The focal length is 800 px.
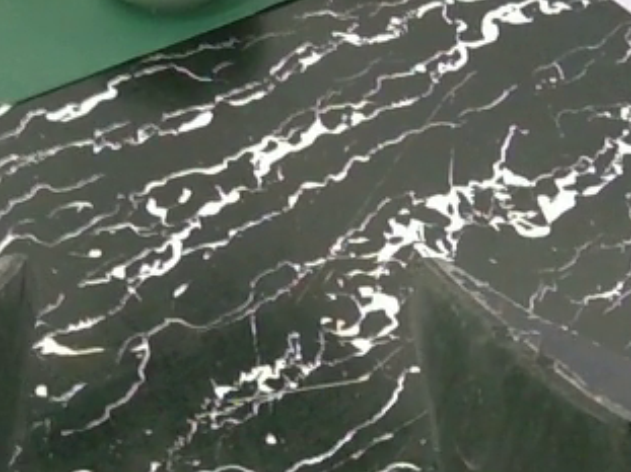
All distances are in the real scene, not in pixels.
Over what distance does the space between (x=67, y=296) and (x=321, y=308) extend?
148 millimetres

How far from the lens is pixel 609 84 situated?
1.897ft

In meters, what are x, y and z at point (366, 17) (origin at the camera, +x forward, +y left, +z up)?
(0.609, -0.039, 0.169)

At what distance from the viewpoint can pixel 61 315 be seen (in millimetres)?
451

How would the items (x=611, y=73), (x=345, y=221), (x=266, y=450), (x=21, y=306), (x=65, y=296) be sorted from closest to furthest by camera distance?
(x=21, y=306)
(x=266, y=450)
(x=65, y=296)
(x=345, y=221)
(x=611, y=73)

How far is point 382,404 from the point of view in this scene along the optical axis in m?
0.433

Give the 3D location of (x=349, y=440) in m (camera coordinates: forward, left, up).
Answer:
(0.421, -0.017, -0.104)

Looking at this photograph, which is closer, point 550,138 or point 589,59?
point 550,138

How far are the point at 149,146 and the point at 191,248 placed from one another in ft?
0.290

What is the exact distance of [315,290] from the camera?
1.541ft

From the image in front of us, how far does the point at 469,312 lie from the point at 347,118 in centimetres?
43.7

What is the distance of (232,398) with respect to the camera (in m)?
0.430

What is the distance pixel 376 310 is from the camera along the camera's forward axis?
46.4 cm

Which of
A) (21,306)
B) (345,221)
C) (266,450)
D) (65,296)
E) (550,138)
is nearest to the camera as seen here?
(21,306)

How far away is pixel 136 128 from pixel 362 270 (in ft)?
0.604

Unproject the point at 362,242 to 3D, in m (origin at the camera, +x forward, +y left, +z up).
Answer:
(0.490, -0.027, -0.003)

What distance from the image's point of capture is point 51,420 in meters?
0.416

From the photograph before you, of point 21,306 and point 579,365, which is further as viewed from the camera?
point 21,306

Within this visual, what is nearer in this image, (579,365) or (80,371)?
(579,365)

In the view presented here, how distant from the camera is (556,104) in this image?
0.566 m

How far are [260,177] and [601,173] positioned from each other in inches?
8.65

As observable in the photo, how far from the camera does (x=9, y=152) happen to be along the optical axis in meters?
0.516

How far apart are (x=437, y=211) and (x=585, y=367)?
41.4 centimetres
